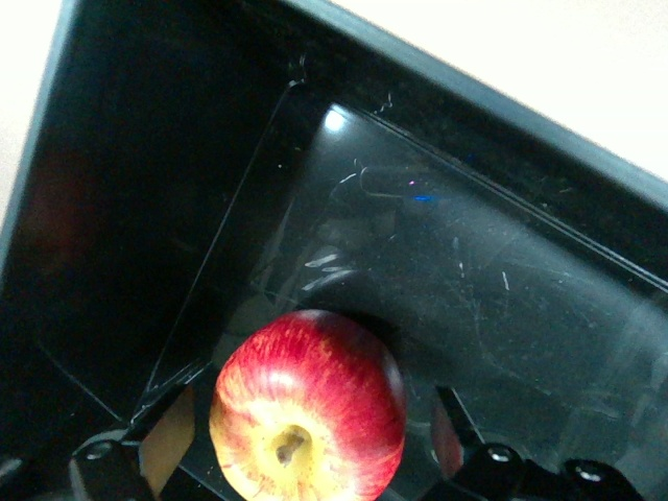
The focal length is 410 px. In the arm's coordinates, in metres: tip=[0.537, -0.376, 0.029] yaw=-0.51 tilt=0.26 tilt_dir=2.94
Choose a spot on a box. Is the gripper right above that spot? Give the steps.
Box: pixel (158, 188)
Where the gripper would land: (311, 407)
Gap right in the image ≈ -0.047 m
Gap up in the image ≈ 0.090 m
Image right, in the arm's axes = (cos(yaw), sin(yaw)) = (cos(-0.51), sin(-0.51)) = (0.873, -0.488)
Image up, in the arm's axes = (-sin(yaw), cos(yaw)) = (0.488, 0.873)
Move = gap right × image right + gap up × image up = -0.047 × (0.873, -0.488) + 0.090 × (0.488, 0.873) = (0.003, 0.102) m
Goal = tip + move = (0.537, -0.376) + (0.003, 0.102) = (0.540, -0.274) m
Distance to move = √(0.003² + 0.102²) = 0.102 m
Lined up (within 0.02 m)? 0.102 ≥ 0.02, so no
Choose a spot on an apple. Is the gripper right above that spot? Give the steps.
Apple: pixel (308, 408)
Where the gripper would land: (311, 407)
Gap right in the image ≈ 0.010 m
Gap up in the image ≈ 0.019 m
Image right, in the arm's axes = (cos(yaw), sin(yaw)) = (cos(-0.51), sin(-0.51)) = (0.873, -0.488)
Image up, in the arm's axes = (-sin(yaw), cos(yaw)) = (0.488, 0.873)
Move = gap right × image right + gap up × image up = 0.010 × (0.873, -0.488) + 0.019 × (0.488, 0.873) = (0.018, 0.012) m
Goal = tip + move = (0.537, -0.376) + (0.018, 0.012) = (0.555, -0.364) m
Distance to move = √(0.018² + 0.012²) = 0.022 m
Lined up (within 0.02 m)? 0.022 ≥ 0.02, so no
